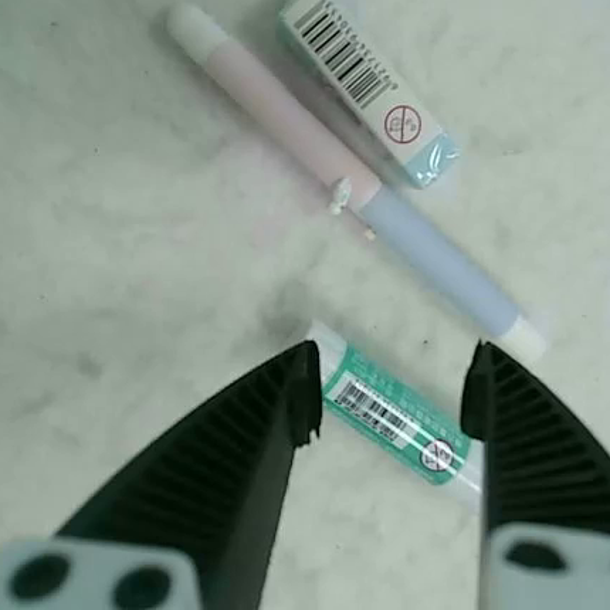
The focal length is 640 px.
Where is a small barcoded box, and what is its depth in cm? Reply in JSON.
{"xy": [319, 29], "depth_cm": 16.6}
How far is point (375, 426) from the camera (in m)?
0.179
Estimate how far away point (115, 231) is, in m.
0.179
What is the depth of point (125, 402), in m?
0.186
